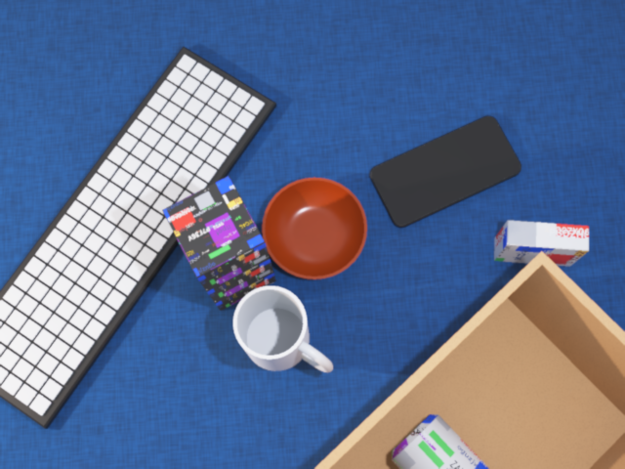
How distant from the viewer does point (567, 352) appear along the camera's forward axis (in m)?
0.94

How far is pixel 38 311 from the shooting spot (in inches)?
38.06

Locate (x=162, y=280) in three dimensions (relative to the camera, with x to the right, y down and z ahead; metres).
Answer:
(-0.165, 0.051, 0.990)

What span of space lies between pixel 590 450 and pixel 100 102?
663 mm

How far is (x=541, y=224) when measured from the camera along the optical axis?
3.017ft

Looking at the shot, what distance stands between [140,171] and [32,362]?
0.23 meters

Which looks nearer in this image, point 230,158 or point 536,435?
point 536,435

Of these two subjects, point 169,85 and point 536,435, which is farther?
point 169,85

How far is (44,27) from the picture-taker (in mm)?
1068

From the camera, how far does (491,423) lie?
3.093ft

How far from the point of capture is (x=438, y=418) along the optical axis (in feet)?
2.94

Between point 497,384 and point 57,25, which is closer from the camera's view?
point 497,384

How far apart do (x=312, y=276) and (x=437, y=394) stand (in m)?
0.18

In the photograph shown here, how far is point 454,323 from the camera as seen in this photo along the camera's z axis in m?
0.97

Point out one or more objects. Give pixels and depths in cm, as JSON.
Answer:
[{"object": "bowl", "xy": [314, 228], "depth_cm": 99.7}, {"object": "keyboard", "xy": [118, 231], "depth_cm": 98.7}]

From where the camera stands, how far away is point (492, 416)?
3.099ft

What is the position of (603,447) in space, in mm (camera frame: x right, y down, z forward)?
(301, 220, 935)

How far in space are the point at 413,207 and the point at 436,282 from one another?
87mm
